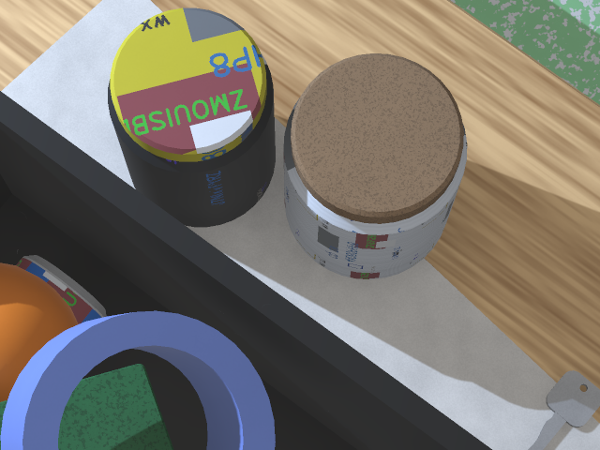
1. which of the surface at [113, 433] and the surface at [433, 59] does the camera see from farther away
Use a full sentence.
When the surface at [113, 433] and the surface at [433, 59] are compared by camera distance, the farther is the surface at [433, 59].
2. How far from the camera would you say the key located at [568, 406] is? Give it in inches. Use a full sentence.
The distance from the camera to the key located at [568, 406] is 31.2 inches.
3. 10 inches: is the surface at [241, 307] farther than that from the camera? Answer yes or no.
yes
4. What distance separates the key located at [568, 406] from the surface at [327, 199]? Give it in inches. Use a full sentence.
The real-world distance between the key located at [568, 406] and the surface at [327, 199] is approximately 7.2 inches.
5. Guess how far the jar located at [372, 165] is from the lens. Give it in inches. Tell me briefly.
The jar located at [372, 165] sits 28.0 inches from the camera.
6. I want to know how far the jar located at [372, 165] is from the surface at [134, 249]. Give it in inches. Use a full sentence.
The segment joining the jar located at [372, 165] and the surface at [134, 249] has a length of 4.5 inches.
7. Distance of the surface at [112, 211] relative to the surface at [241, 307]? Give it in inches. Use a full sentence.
Going straight from the surface at [241, 307] to the surface at [112, 211] covers 2.7 inches.
